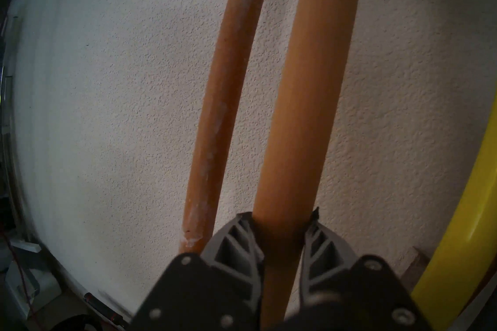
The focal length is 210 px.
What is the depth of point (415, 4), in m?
0.162
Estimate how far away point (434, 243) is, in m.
0.210
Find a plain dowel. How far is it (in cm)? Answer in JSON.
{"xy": [303, 98], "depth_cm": 9.2}
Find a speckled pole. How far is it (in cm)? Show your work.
Pixel: (224, 98)
Edge pixels: (204, 94), (239, 102)
Span in the image = sqrt((239 - 204)^2 + (102 - 94)^2) = 36 px
True span: about 2.3 cm
Distance from the camera = focal length * true span / span in the image = 210 * 2.3 / 36 = 13.4 cm
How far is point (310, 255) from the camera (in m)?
0.081
